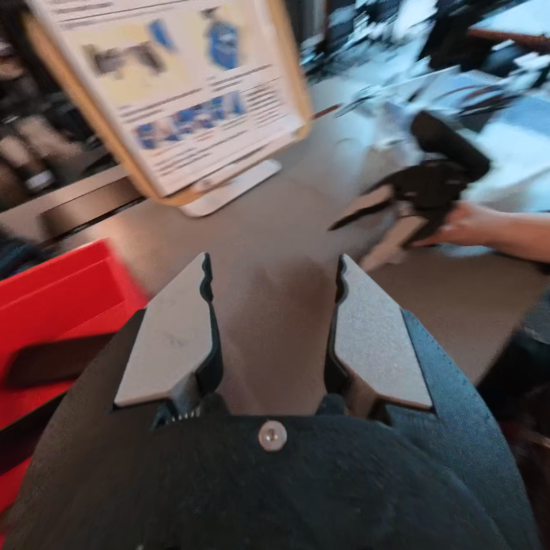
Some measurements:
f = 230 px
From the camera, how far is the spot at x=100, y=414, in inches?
The camera is 2.2 inches from the spot at x=100, y=414.
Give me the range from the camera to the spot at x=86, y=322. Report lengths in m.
Close to 0.323 metres.
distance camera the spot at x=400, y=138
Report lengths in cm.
The spot at x=400, y=138 sits about 46.3 centimetres away.
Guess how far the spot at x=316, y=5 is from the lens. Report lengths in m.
Roughly 0.758 metres from the viewpoint.
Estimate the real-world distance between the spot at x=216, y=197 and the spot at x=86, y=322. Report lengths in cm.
roughly 30.0 centimetres
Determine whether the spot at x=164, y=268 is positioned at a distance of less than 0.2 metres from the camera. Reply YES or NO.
NO.
